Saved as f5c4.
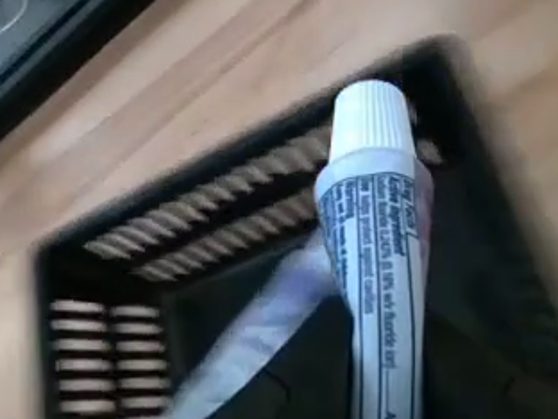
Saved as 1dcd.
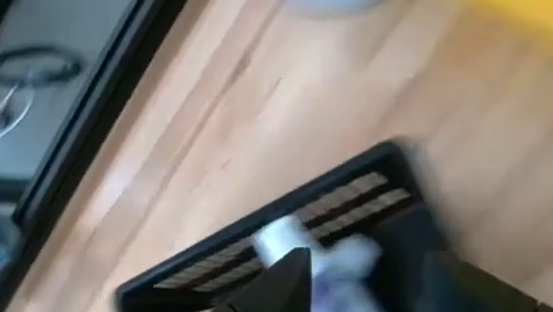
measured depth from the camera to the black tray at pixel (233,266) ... 20.4 centimetres
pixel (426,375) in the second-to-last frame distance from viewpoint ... 7.7 centimetres
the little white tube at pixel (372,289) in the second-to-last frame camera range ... 8.1 centimetres
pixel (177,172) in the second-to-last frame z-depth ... 18.1 centimetres
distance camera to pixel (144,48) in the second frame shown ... 29.1 centimetres
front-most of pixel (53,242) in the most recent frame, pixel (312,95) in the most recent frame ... pixel (312,95) in the most recent frame
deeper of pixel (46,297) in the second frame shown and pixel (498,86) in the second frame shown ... pixel (46,297) in the second frame shown
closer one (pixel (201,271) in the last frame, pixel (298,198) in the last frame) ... pixel (298,198) in the last frame
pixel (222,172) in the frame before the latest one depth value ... 17.7 centimetres
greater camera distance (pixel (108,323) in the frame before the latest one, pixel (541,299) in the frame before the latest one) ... pixel (108,323) in the frame before the latest one
